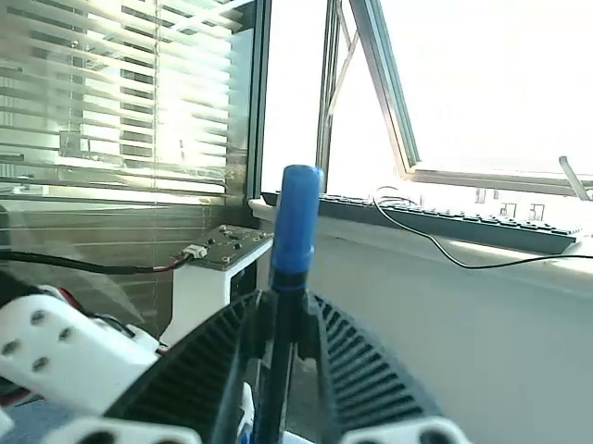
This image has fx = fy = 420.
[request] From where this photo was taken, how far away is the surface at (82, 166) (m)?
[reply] 0.634 m, roughly.
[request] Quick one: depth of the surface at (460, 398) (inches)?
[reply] 19.9 in or so.
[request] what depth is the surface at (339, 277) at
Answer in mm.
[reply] About 641 mm from the camera.
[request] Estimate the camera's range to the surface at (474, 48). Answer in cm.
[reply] 88.1 cm.
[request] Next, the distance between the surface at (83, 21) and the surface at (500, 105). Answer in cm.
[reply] Approximately 78.7 cm.
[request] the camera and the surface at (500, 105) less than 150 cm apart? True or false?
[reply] true
